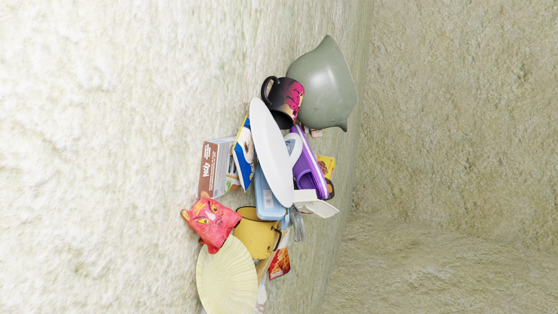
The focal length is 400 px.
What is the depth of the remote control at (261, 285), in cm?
107.9
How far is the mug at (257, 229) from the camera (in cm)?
91.3
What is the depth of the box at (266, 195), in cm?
90.2
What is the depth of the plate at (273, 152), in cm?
84.9
